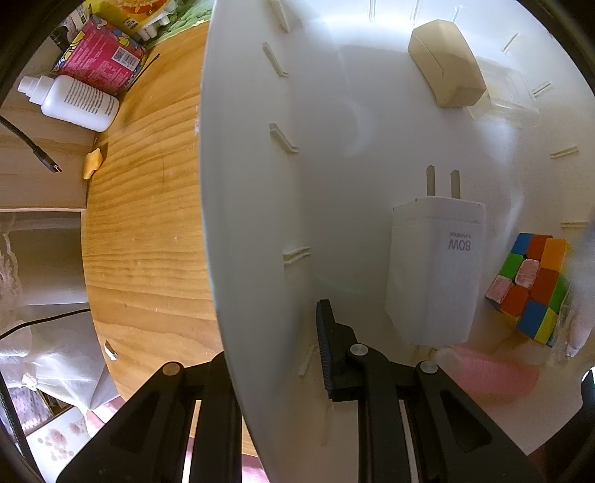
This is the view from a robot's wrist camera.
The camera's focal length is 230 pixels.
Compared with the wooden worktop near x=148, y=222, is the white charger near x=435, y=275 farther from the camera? No
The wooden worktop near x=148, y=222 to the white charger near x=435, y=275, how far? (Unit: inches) 7.7 in
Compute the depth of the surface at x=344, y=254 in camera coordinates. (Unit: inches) 5.2 in
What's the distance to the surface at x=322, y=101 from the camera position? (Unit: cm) 12.6 cm
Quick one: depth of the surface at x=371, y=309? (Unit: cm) 13.3 cm
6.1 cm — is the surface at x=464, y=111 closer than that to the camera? No
